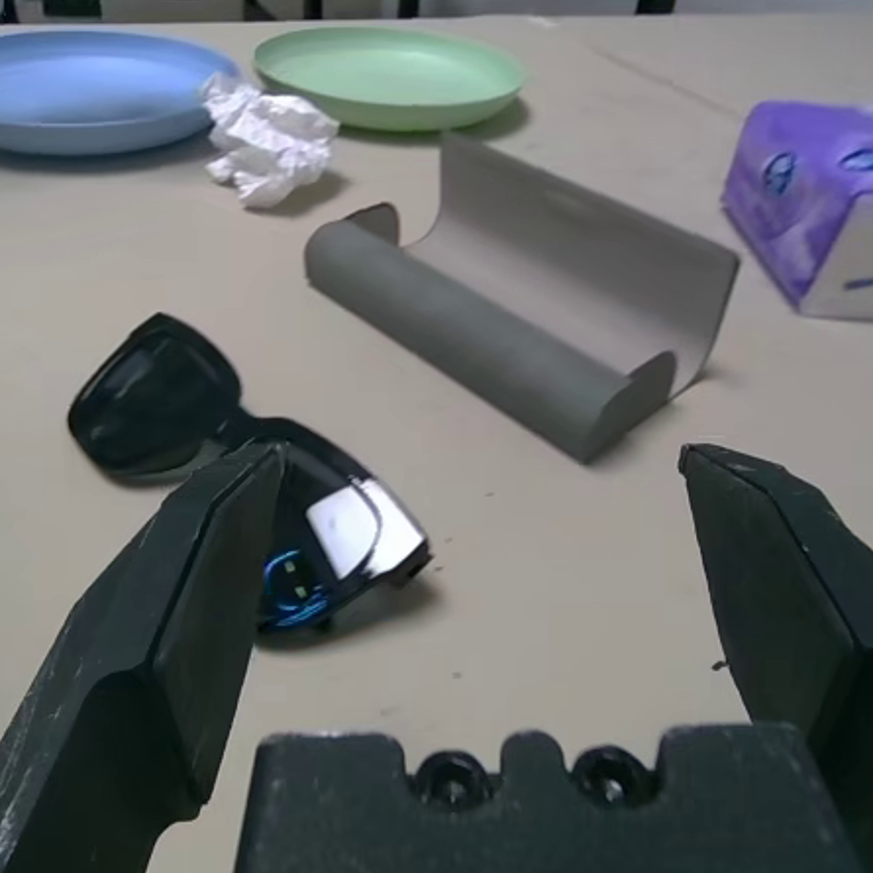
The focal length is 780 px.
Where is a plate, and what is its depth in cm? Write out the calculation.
Pixel: (379, 77)
Edges: (263, 79), (522, 79)
Size in pixels = 522 - 263 = 259 px
Real size ≈ 18.2 cm
Distance from the camera = focal length · real size / size in pixels = 780 · 18.2 / 259 = 54.8 cm
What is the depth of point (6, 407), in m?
0.252
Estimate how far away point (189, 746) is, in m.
0.082
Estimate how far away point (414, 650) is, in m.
0.195
